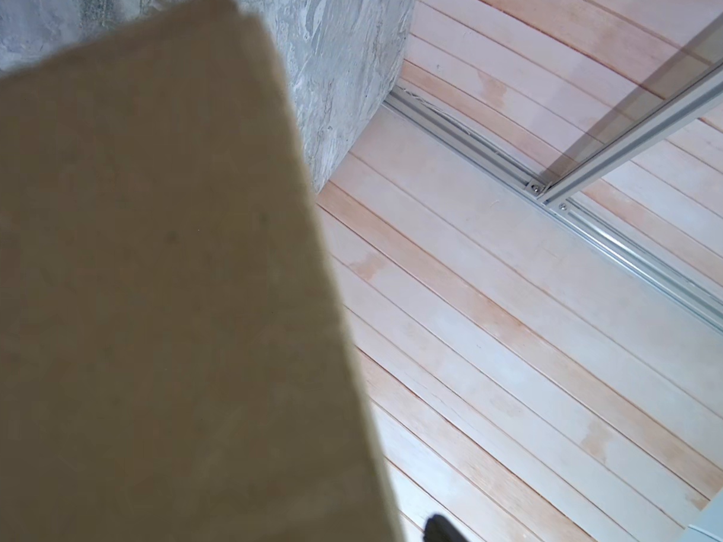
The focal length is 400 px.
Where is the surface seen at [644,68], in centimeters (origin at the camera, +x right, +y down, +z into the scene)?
(33.9, -23.1, 61.8)

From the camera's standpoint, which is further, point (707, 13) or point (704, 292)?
point (704, 292)

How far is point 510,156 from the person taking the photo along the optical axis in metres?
0.914

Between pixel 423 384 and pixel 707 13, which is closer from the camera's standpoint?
pixel 707 13

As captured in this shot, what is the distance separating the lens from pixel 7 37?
174mm

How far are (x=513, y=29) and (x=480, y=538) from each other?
872 millimetres

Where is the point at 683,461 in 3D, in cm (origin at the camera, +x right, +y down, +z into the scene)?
(60.7, 35.3, 90.0)

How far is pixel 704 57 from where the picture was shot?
0.571 m

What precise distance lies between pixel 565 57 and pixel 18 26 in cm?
67.2

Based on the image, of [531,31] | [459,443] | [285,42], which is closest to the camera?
[285,42]

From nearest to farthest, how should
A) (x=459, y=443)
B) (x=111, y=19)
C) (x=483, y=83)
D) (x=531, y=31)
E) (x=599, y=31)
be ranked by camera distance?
(x=111, y=19), (x=599, y=31), (x=531, y=31), (x=483, y=83), (x=459, y=443)

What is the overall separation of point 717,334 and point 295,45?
944mm

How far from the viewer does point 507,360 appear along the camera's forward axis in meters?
0.902

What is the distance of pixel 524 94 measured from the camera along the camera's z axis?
76.1cm

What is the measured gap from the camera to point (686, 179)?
72.9cm

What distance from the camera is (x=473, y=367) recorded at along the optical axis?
2.945 feet

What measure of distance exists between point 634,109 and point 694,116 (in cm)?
11.9

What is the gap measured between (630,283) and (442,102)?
1.640 feet

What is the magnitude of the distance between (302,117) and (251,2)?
8.66 inches

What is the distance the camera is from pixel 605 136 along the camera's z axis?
2.448ft

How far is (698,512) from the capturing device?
0.893 metres

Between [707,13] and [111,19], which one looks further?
[707,13]

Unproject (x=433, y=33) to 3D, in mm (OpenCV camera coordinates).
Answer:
(107, -362, 742)
